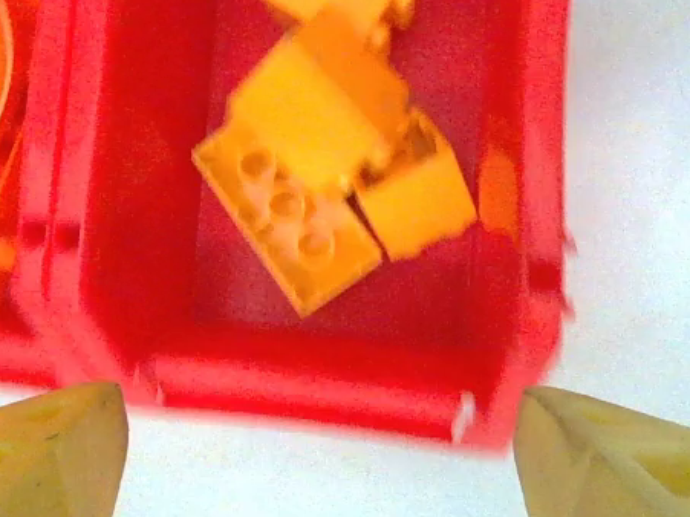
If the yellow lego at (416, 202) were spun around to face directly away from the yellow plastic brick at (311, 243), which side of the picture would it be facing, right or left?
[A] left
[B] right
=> [B]
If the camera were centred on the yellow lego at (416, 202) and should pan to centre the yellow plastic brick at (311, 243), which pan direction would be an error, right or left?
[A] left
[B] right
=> [B]
